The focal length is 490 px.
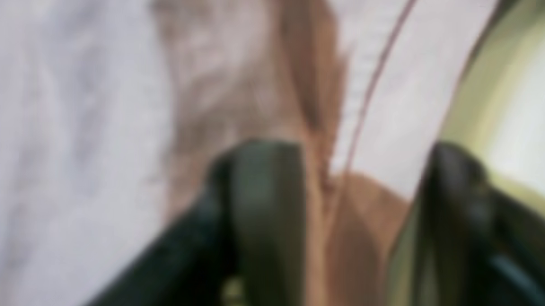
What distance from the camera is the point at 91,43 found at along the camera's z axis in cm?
15.5

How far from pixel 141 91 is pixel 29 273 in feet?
0.20

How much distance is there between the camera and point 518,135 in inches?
4.16

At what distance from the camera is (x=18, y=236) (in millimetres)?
156

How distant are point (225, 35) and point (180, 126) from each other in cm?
2.7

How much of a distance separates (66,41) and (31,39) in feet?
0.04

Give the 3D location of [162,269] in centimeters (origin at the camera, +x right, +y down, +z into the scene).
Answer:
(-1.7, 1.9, 8.1)

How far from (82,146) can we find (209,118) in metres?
0.04

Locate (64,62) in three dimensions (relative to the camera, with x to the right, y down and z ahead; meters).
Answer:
(-0.058, -0.025, 0.158)

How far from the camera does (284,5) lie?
0.14 meters

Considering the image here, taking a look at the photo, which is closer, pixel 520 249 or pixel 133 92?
pixel 520 249

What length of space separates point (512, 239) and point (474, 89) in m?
0.04

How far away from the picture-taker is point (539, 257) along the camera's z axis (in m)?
0.07

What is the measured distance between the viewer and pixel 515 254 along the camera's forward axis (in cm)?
7.4

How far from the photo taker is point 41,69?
16.1 centimetres

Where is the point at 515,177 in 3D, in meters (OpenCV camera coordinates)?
(0.056, 0.005, 0.105)

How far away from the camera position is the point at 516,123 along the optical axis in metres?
0.10

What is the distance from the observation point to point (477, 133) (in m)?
0.10
